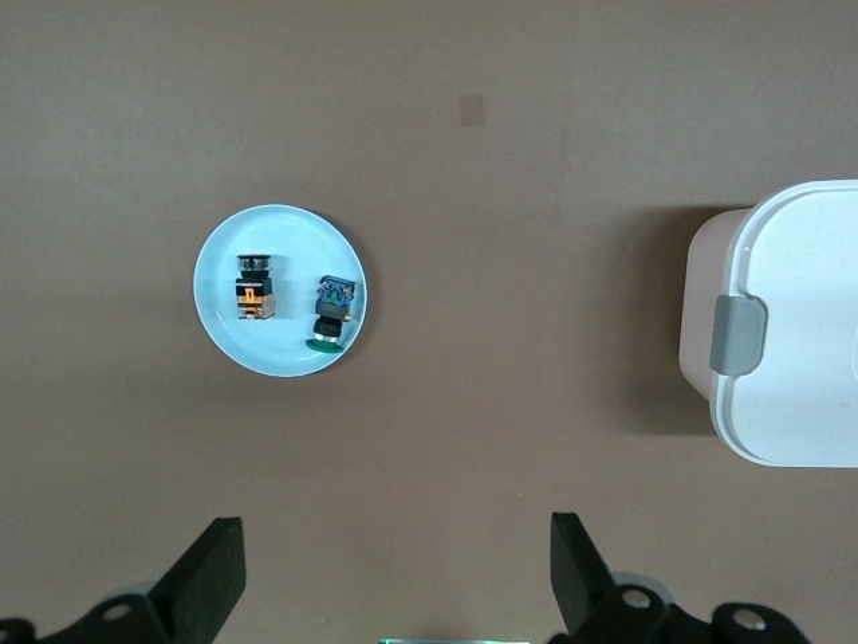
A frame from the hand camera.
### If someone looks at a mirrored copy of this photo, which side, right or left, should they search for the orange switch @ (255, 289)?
right

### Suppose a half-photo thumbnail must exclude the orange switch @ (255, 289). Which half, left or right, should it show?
right

